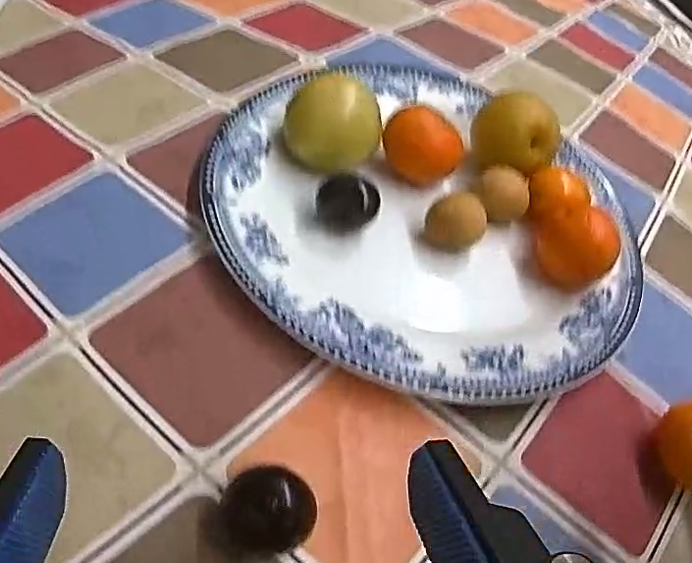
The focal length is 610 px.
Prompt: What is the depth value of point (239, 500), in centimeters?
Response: 16.7 cm

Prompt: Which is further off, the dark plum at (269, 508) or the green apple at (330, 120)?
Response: the green apple

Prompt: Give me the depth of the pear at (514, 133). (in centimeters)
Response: 28.9 cm

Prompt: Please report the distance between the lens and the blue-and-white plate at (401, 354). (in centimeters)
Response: 22.3 cm

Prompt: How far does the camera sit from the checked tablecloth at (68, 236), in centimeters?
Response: 24.3 cm

